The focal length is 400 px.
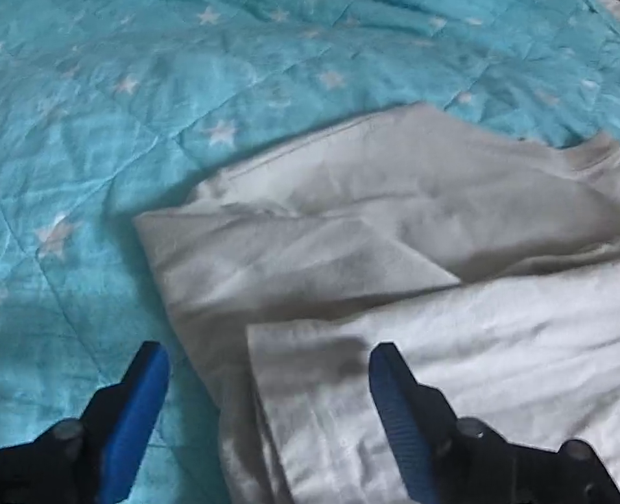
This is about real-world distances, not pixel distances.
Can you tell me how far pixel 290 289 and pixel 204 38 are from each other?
23.5cm

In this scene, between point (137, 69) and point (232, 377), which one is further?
point (137, 69)

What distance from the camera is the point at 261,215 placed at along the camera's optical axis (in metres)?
0.17

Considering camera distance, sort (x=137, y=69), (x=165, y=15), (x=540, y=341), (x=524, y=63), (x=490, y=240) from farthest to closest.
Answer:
(x=165, y=15)
(x=524, y=63)
(x=137, y=69)
(x=490, y=240)
(x=540, y=341)

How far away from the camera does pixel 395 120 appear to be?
0.21 meters

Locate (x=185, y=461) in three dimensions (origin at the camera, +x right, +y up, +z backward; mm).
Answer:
(-43, -76, -125)

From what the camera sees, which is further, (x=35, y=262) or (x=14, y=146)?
(x=14, y=146)

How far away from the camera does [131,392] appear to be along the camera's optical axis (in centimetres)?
8.6

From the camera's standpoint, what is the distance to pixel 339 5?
39.6 cm

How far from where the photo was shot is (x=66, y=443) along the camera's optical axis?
0.213 ft

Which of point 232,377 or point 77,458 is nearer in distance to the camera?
point 77,458

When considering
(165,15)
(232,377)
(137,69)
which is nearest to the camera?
(232,377)

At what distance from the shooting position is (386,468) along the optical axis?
119 mm

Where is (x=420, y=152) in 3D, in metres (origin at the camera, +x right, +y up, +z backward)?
(0.060, 0.052, -0.203)

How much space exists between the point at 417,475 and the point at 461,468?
0.01 meters

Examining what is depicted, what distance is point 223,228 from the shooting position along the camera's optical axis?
16.1 cm

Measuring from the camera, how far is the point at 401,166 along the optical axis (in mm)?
197

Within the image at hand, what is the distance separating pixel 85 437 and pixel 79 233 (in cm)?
12.4

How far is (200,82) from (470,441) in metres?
0.23

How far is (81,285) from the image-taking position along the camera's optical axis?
15.4cm

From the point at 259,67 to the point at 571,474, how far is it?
26.7cm

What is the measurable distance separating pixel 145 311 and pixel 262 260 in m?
0.05

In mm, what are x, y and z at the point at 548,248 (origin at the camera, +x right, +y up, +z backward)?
(127, 2, -184)
